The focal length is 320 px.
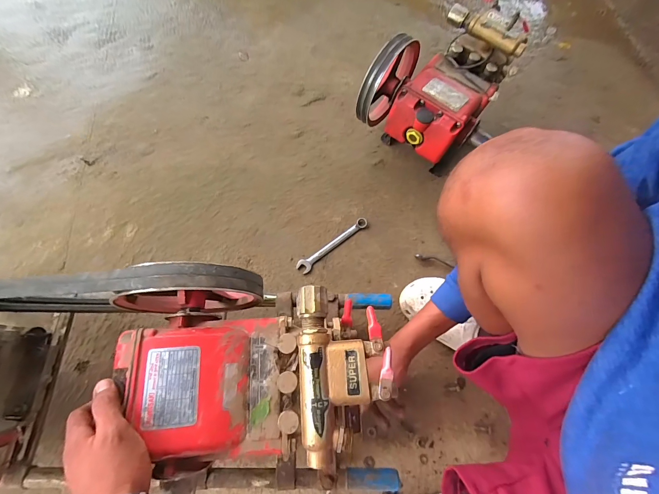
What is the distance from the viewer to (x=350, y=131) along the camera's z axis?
31.44 inches

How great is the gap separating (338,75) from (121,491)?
0.909 metres

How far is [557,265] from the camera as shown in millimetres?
206

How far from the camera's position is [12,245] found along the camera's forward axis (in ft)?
2.155

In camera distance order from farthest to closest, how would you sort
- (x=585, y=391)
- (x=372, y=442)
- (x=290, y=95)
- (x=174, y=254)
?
1. (x=290, y=95)
2. (x=174, y=254)
3. (x=372, y=442)
4. (x=585, y=391)

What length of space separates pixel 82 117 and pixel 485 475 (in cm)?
105.0

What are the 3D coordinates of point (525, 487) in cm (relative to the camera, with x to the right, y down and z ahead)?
(19.5, 23.9, 31.5)

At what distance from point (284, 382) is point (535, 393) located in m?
0.265

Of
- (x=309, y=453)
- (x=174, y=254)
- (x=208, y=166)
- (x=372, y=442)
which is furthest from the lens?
(x=208, y=166)

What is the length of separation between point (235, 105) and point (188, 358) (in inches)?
25.73

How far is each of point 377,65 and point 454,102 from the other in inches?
6.49

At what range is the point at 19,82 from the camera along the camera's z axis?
2.643 ft

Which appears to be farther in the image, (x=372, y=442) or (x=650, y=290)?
(x=372, y=442)

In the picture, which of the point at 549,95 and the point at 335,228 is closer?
the point at 335,228

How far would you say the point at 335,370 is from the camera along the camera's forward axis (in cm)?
31.6

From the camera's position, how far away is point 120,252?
25.99 inches

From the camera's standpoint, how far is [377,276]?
0.657 m

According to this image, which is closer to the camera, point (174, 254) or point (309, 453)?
point (309, 453)

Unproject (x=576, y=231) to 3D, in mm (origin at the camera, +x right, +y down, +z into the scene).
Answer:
(154, -10, 199)

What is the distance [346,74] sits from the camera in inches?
33.70

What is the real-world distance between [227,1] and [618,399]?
4.211 ft

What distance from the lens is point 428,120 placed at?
23.64 inches

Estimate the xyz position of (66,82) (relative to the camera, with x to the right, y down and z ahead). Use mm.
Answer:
(-678, -425, 820)
